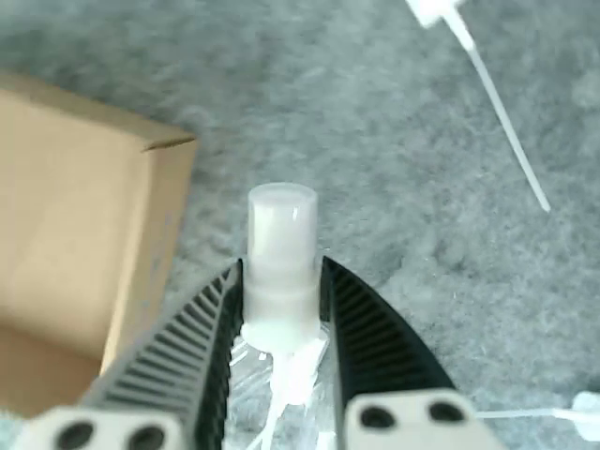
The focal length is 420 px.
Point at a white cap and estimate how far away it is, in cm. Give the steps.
Location: (282, 276)
Opposite edges: (245, 268), (319, 268)
Size in the image = 319 - 245 = 74 px
True size ≈ 2.2 cm
Depth = focal length * true size / size in the image = 420 * 2.2 / 74 = 12.5 cm
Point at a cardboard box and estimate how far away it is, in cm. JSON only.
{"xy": [95, 175], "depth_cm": 23.0}
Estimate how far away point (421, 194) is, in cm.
21.0
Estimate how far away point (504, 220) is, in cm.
20.8
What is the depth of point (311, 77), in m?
0.204
